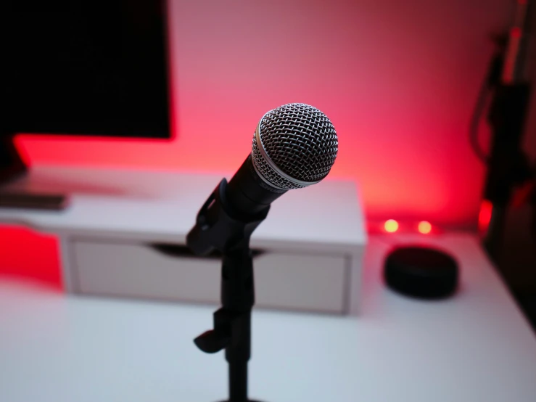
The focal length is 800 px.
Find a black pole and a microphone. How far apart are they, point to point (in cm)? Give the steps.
Black pole: at (240, 312), depth ≈ 63.5 cm
Microphone: at (266, 175), depth ≈ 56.6 cm
Gap in the image plane ≈ 10.9 cm
Depth gap = 63.5 - 56.6 = 6.9 cm
Distance = √(gap in the image plane² + depth gap²) = √(10.9² + 6.9²) = 12.9 cm
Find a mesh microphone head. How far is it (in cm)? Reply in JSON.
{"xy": [294, 146], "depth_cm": 55.4}
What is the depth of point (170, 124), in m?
0.90
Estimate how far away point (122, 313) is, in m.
0.85
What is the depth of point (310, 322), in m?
0.83
